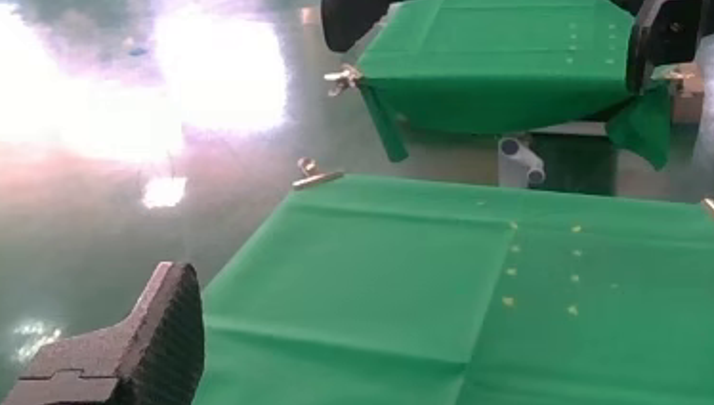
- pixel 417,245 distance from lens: 1.004m
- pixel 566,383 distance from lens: 0.789m
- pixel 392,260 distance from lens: 0.979m
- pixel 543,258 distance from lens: 0.967m
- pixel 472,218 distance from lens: 1.050m
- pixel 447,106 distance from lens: 1.563m
